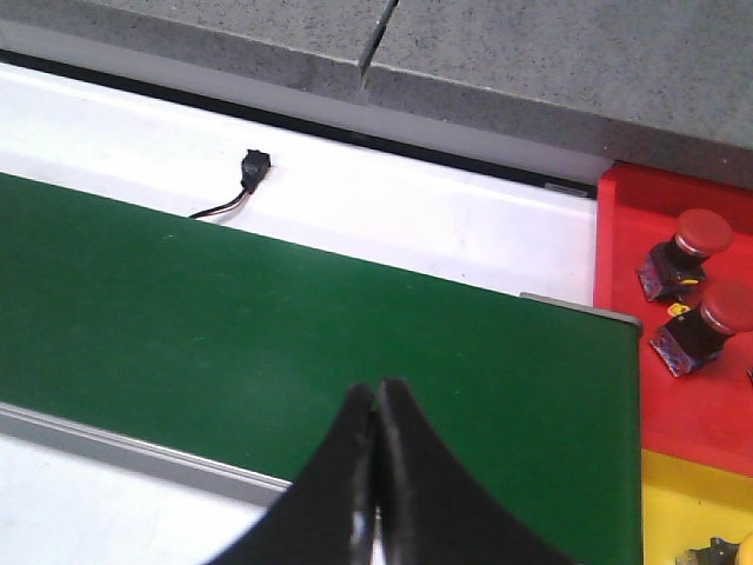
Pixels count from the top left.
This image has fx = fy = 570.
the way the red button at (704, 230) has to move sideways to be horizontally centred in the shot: left.
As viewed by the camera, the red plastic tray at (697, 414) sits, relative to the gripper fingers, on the right.
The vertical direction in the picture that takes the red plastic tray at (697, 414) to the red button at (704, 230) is up.
